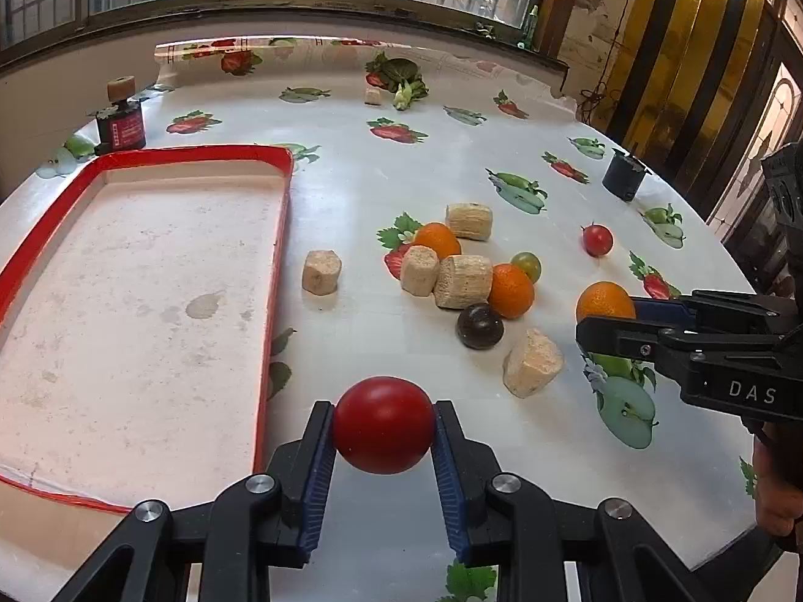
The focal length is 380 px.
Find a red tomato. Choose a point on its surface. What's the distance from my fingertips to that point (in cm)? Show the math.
Where the fingertips would meet: pixel (380, 413), depth ≈ 13.1 cm
Red tomato: pixel (384, 425), depth ≈ 10.2 cm
Forward = object depth - fingertip depth = 10.2 - 13.1 = -2.9 cm
Right of the fingertips ≈ 0.1 cm
Down from the fingertips ≈ -0.4 cm
Distance = sqrt(forward^2 + right^2 + down^2) = sqrt((-2.9)^2 + 0.1^2 + (-0.4)^2) = 2.9 cm
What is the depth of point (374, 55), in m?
0.575
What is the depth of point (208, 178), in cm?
30.4
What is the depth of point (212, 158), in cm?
29.8
